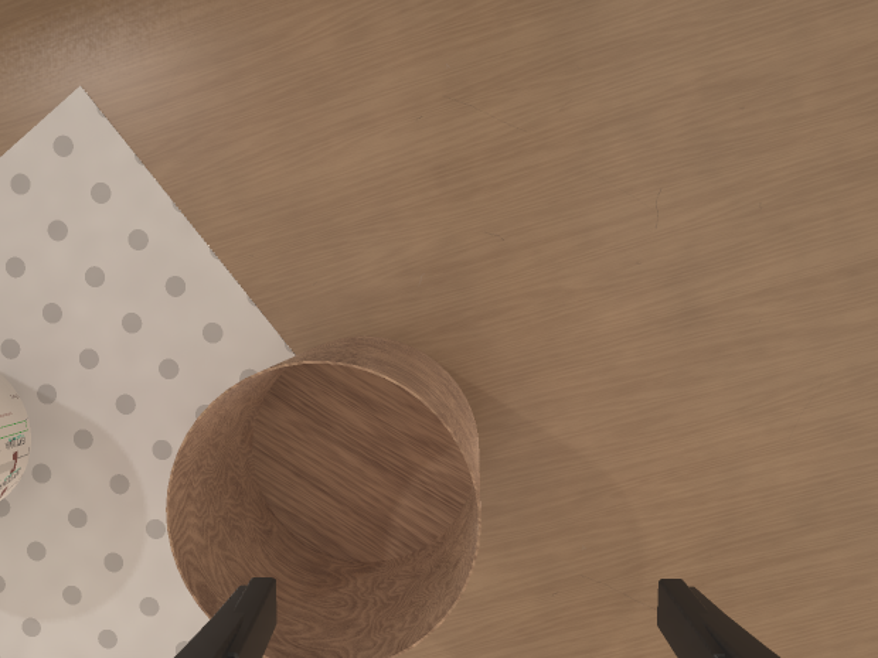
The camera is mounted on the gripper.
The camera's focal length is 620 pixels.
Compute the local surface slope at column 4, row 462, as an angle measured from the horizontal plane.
Roughly 79°.
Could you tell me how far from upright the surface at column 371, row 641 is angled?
Roughly 0°.
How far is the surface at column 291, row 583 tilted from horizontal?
Roughly 90°.
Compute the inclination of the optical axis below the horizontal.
Roughly 84°.
